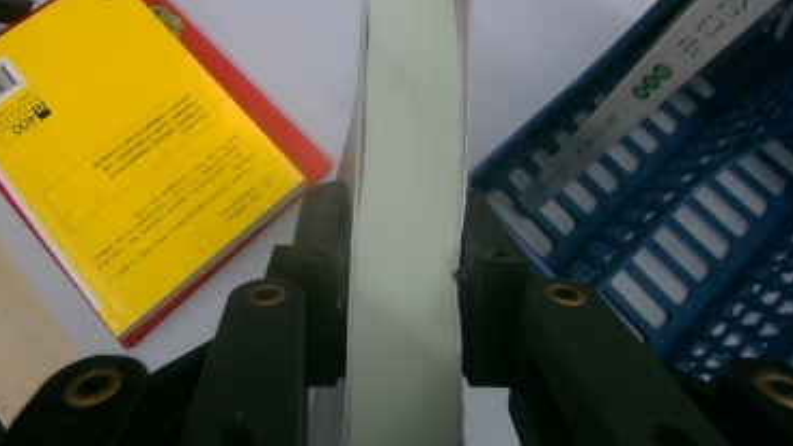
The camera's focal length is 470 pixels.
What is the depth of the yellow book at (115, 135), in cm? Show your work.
True span ≈ 16.8 cm
Edges: (24, 217), (214, 48)
Apparent span = √((214 - 24)² + (217 - 48)²) = 254 px
Distance = focal length × true span / apparent span = 470 × 16.8 / 254 = 31.1 cm
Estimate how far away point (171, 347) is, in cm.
29.4
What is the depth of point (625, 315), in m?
0.31
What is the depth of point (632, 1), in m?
0.38
